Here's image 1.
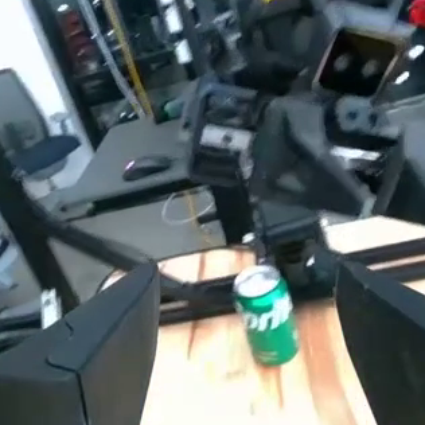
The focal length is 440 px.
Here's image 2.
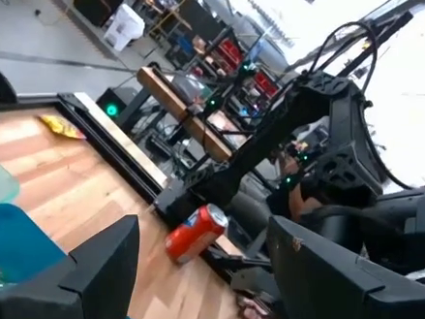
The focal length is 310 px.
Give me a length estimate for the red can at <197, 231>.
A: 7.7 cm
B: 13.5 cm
B
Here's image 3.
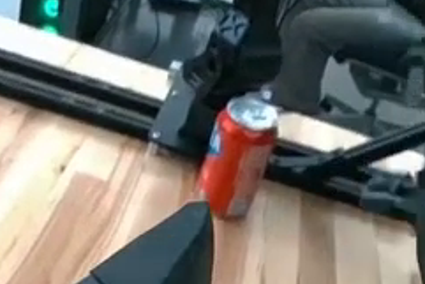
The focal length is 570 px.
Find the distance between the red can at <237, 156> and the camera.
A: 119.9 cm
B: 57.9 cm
B
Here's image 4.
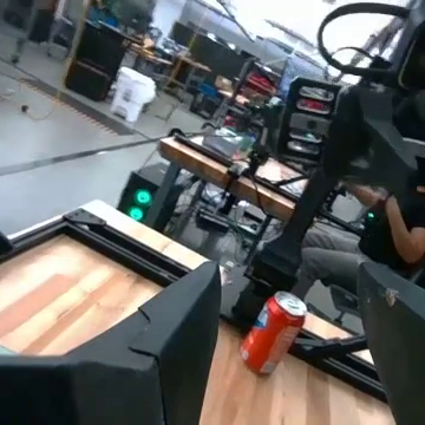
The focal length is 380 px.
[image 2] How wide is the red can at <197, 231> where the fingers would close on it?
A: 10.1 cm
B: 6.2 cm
B
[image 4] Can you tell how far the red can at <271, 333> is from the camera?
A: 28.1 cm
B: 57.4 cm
B
